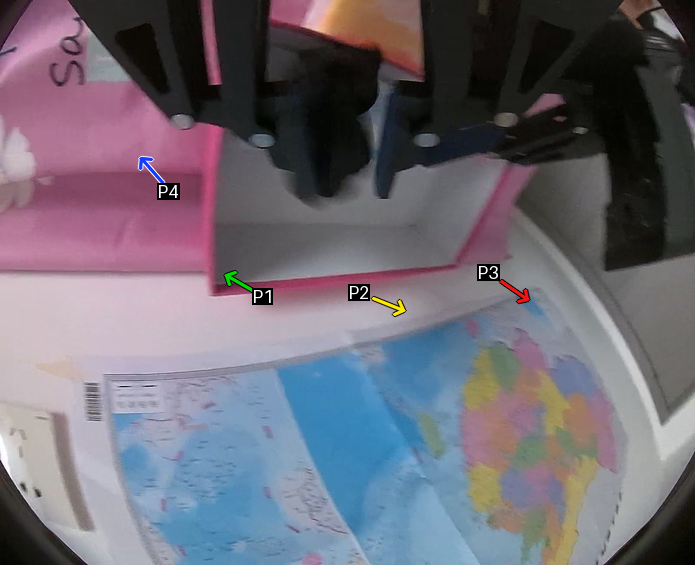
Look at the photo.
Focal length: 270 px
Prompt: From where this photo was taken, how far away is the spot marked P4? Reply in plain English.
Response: 16.1 cm.

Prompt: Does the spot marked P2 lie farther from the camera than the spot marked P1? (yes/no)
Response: Yes.

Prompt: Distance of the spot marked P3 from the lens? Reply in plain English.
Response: 51.7 cm, roughly.

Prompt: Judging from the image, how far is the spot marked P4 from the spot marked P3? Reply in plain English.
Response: 71.3 cm

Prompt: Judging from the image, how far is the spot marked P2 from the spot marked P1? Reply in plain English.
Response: Best guess: 20.1 cm.

